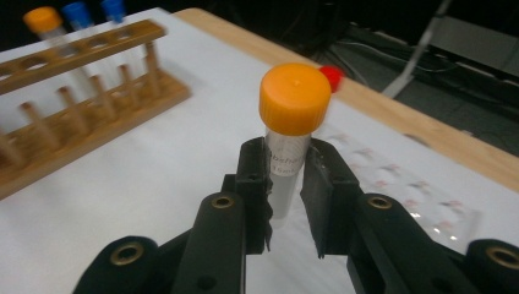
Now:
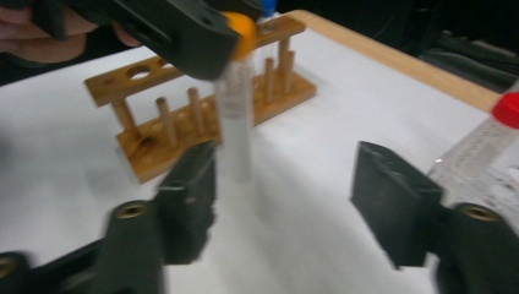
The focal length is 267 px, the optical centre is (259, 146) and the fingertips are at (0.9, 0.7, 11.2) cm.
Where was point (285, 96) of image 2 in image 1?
[155, 99]
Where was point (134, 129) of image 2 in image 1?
out of view
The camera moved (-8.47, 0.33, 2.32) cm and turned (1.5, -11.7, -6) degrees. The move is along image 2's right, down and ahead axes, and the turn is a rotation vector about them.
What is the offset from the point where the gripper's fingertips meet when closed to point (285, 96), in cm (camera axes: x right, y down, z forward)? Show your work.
Match in image 1: (155, 99)
Lens distortion: small
Corrected for the turn = (155, 99) rotated by (-1.5, 11.7, 6) degrees = (219, 101)
Shift in x = 219 − 285 = -66 px
Pixels from centre = 219 − 259 = -40 px
Depth = (focal length × move right − pixels from centre × move ahead) ÷ shift = (267 × (-8.47) − (-40) × 2.32) ÷ (-66) = (-2261.49 − (-92.8)) ÷ (-66) = -2168.69 ÷ (-66) = 32.9 cm
Right of the camera = (x − centre x) × depth ÷ focal length = (285 − 259) × 32.9 ÷ 267 = 3.2 cm
Down from the camera = (y − centre y) × depth ÷ focal length = (96 − 146) × 32.9 ÷ 267 = -6.2 cm
Offset = (right, down, depth) − fingertips = (3.2, -6.2, 32.9) − (0.9, 0.7, 11.2) = (2.3, -6.9, 21.7) cm
Between the fingers? no
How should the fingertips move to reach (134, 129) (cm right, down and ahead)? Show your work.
Match in image 1: out of view, so can't triangulate
Depth ≈ 26.8 cm
Right of the camera = (x − centre x) × depth ÷ focal length = (134 − 259) × 26.8 ÷ 267 = -12.5 cm
Down from the camera = (y − centre y) × depth ÷ focal length = (129 − 146) × 26.8 ÷ 267 = -1.7 cm
Offset = (right, down, depth) − fingertips = (-12.5, -1.7, 26.8) − (0.9, 0.7, 11.2) = (-13.4, -2.4, 15.6) cm
Between the fingers? no
